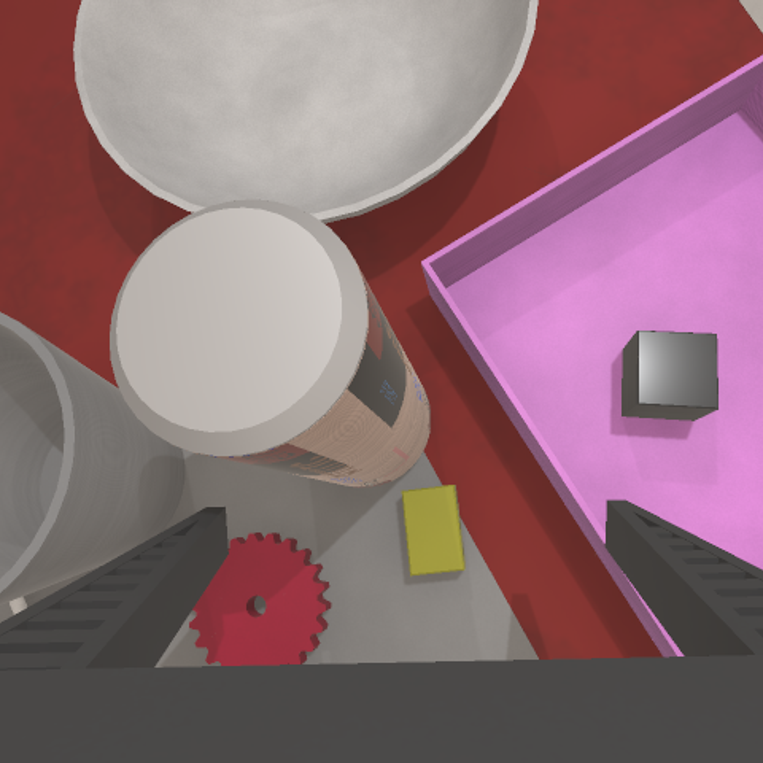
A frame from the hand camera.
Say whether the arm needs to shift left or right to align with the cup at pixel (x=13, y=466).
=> left
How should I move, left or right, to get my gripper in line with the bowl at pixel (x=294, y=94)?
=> left
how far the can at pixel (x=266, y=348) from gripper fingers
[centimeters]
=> 6.0 cm
